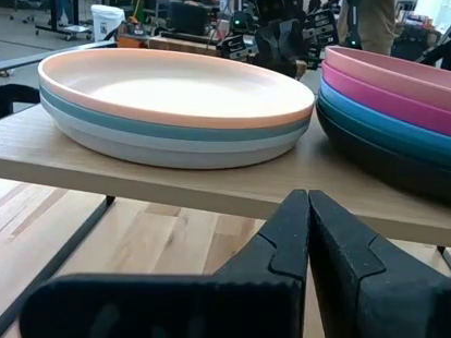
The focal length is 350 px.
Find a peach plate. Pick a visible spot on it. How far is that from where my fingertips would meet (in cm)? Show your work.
Where the fingertips would meet: pixel (311, 206), depth ≈ 11.0 cm
Peach plate: pixel (154, 86), depth ≈ 30.9 cm
Forward = object depth - fingertip depth = 30.9 - 11.0 = 19.9 cm
Right of the fingertips ≈ -12.0 cm
Down from the fingertips ≈ -7.0 cm
Distance = √(forward² + right² + down²) = √(19.9² + (-12.0)² + (-7.0)²) = 24.3 cm
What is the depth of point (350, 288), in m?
0.064
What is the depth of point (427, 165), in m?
0.201
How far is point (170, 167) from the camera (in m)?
0.201
